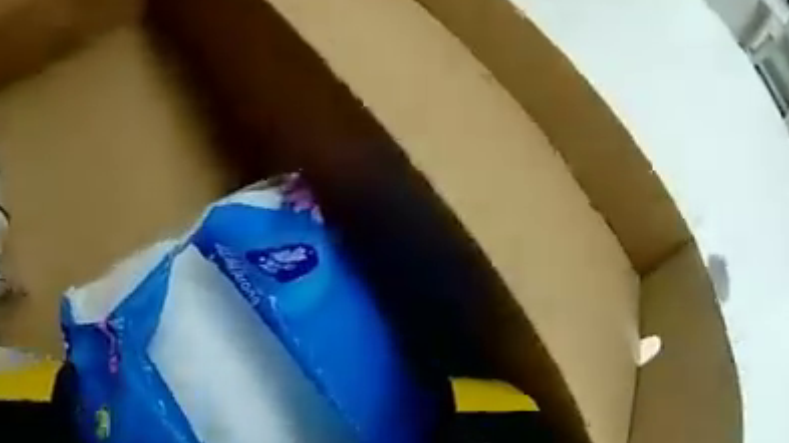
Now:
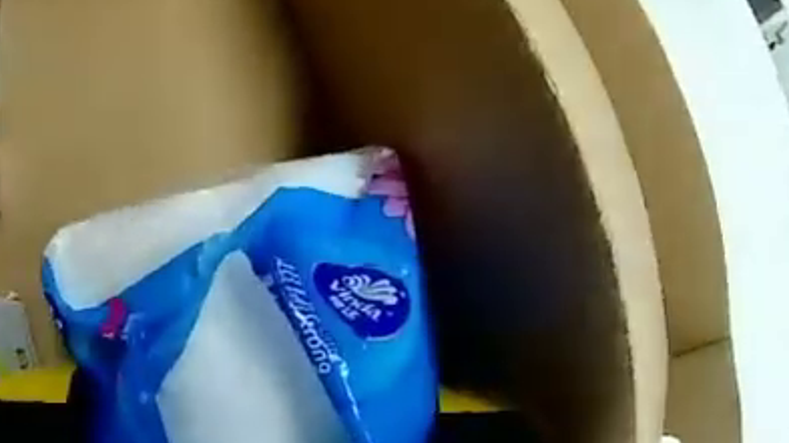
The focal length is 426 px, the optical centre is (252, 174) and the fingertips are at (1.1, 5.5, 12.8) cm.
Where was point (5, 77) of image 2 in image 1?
[10, 195]
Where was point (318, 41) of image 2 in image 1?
[237, 109]
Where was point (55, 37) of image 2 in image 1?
[44, 158]
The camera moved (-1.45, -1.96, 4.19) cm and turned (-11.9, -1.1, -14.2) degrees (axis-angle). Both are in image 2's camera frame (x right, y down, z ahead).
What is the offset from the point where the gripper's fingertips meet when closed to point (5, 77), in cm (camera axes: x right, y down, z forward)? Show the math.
Match in image 1: (10, 195)
Lens distortion: too large to triangulate
Depth ≈ 14.0 cm
Right of the camera ≈ -9.5 cm
Down from the camera ≈ -3.7 cm
From the fingertips = (right, down, depth) − fingertips = (-9.5, -3.7, 14.0) − (1.1, 5.5, 12.8) = (-10.6, -9.2, 1.2) cm
Between the fingers? no
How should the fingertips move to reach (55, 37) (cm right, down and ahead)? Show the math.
Match in image 1: (44, 158)
Lens distortion: too large to triangulate
Depth ≈ 14.4 cm
Right of the camera ≈ -7.5 cm
Down from the camera ≈ -5.2 cm
From the fingertips = (right, down, depth) − fingertips = (-7.5, -5.2, 14.4) − (1.1, 5.5, 12.8) = (-8.6, -10.7, 1.6) cm
Between the fingers? no
